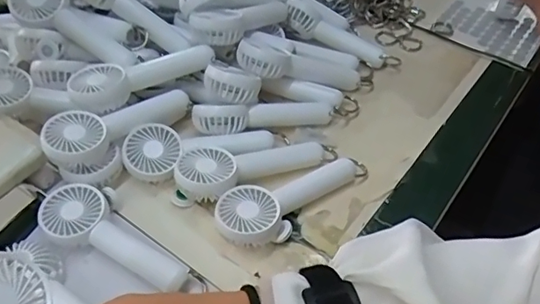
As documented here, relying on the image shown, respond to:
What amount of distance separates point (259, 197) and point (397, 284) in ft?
0.579

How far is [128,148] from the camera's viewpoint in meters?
0.487

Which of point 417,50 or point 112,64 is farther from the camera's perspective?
point 417,50

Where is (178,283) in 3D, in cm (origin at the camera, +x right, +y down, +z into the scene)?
(-7.6, 10.9, 42.0)

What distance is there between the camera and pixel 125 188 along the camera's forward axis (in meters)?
0.489

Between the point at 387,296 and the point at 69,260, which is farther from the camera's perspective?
the point at 69,260

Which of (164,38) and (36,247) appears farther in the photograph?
(164,38)

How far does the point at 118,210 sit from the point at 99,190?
2.7cm

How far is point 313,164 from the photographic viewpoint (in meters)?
0.508

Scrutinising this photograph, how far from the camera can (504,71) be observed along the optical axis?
0.629m

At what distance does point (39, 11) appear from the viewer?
522 mm

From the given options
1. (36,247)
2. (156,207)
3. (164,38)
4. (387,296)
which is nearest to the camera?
(387,296)

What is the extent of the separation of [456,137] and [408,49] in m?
0.160

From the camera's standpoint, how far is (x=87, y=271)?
1.448 feet

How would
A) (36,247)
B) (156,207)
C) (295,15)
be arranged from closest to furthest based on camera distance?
(36,247)
(156,207)
(295,15)

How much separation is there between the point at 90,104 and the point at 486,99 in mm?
436

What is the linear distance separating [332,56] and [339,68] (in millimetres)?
21

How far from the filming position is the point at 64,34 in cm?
52.8

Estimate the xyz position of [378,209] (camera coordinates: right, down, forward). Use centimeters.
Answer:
(10.3, 5.5, 48.1)

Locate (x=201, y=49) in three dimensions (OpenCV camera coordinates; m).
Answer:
(-0.071, -0.107, 0.527)

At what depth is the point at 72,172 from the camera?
1.546ft

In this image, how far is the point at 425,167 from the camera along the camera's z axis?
523 millimetres

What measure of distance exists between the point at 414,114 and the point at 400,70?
0.081 metres
